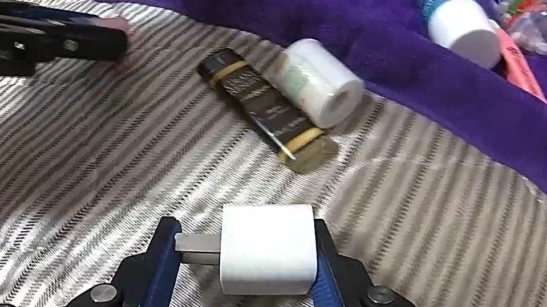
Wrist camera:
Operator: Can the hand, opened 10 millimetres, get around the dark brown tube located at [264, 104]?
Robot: no
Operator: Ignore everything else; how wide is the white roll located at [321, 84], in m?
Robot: about 0.027 metres
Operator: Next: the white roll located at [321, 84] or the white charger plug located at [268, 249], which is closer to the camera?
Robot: the white charger plug
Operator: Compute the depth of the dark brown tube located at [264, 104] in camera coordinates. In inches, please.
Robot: about 6.1 inches
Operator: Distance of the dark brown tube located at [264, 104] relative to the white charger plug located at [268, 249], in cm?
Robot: about 7.6 centimetres
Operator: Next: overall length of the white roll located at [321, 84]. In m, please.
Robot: about 0.040 metres
